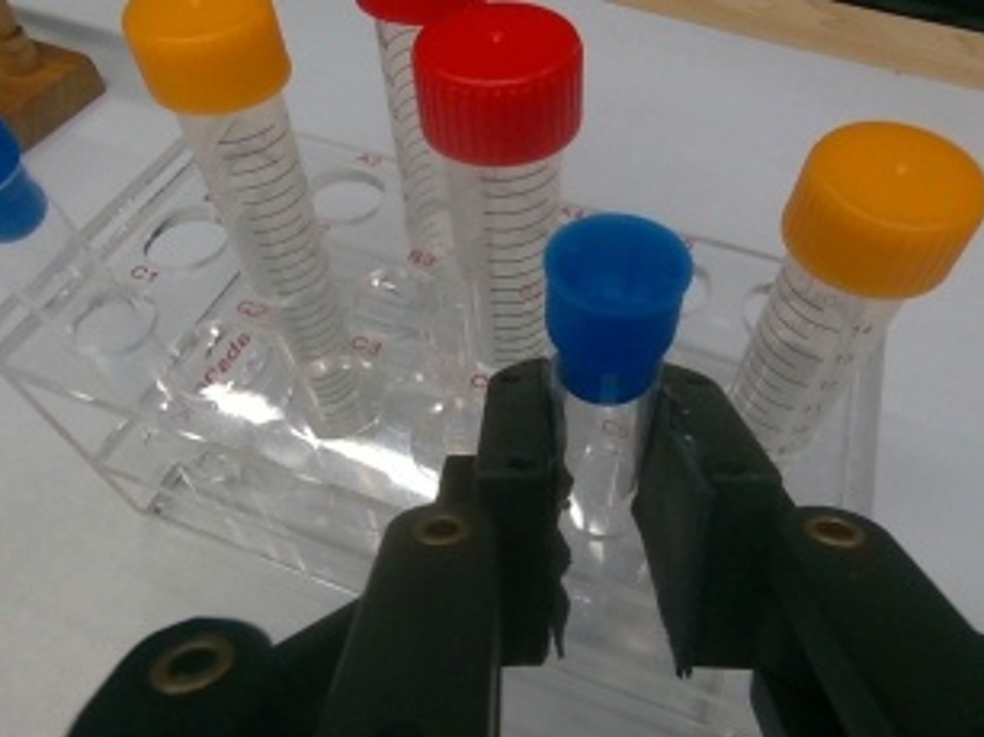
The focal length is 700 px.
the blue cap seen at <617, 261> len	1.9 cm.
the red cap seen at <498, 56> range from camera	8.0 cm.
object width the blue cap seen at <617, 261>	1.2 cm.
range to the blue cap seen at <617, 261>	6.7 cm.
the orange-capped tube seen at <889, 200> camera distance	7.8 cm.
